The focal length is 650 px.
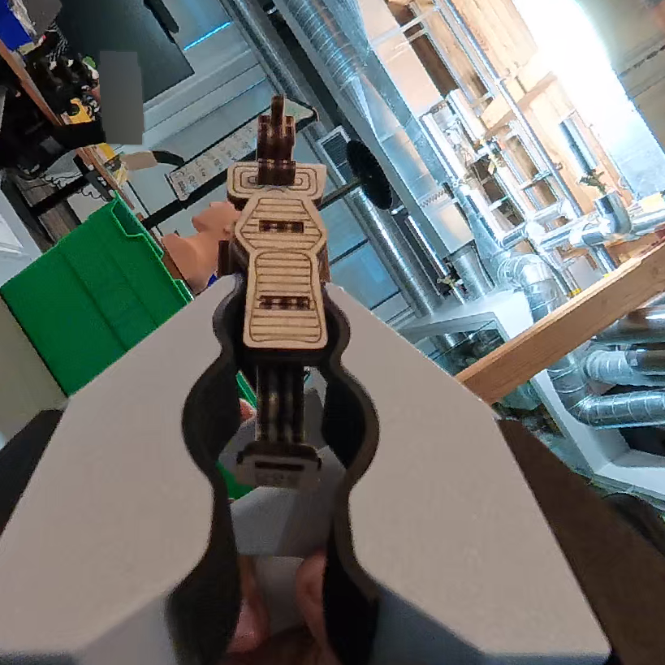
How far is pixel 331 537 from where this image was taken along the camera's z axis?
0.08 m

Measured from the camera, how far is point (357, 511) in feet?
0.26

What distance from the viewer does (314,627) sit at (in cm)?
19.7

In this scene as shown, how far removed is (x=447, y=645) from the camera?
2.58 inches

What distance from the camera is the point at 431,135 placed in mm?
4804

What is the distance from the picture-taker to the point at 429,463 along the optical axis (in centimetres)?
8.7

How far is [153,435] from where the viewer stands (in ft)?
0.29

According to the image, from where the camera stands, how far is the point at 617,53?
261.7 centimetres
